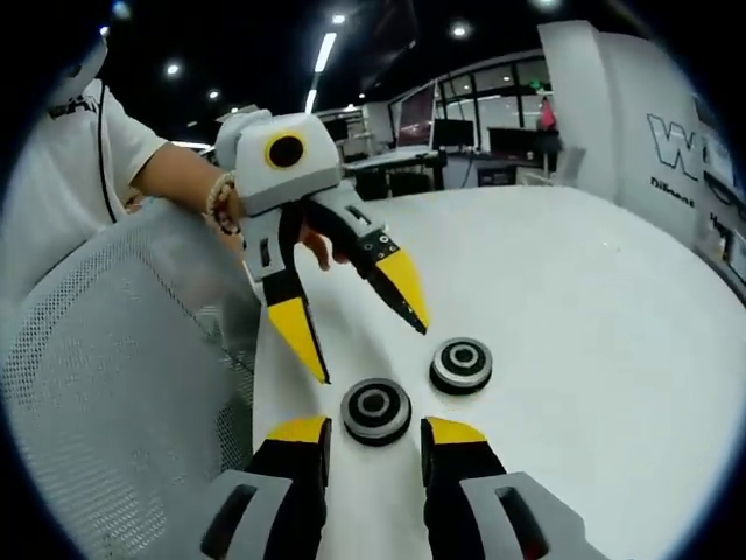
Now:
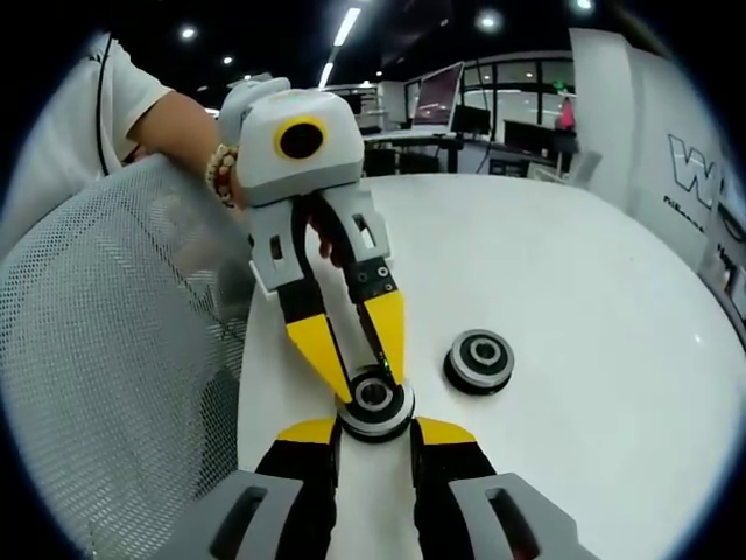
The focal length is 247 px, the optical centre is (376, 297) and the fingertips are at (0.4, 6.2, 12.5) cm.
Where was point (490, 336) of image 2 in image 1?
[468, 342]
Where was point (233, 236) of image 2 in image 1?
[234, 272]
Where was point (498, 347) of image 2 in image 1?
[476, 351]
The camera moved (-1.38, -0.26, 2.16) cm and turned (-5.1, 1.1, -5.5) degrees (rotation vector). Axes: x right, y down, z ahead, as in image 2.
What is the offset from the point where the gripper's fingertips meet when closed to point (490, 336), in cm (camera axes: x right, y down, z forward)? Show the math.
Same point in image 1: (468, 342)
Lens distortion: too large to triangulate
Depth by eye ≈ 14.6 cm
Right of the camera ≈ 7.3 cm
Down from the camera ≈ 2.5 cm
Offset = (right, down, depth) − fingertips = (7.3, 2.5, 14.6) − (0.4, 6.2, 12.5) = (6.9, -3.7, 2.1) cm
Between the fingers? no
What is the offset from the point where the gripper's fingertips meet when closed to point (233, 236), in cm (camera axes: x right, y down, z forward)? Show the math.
Same point in image 1: (234, 272)
Lens distortion: too large to triangulate
Depth by eye ≈ 26.2 cm
Right of the camera ≈ -17.6 cm
Down from the camera ≈ -7.6 cm
Offset = (right, down, depth) − fingertips = (-17.6, -7.6, 26.2) − (0.4, 6.2, 12.5) = (-18.0, -13.8, 13.7) cm
Between the fingers? no
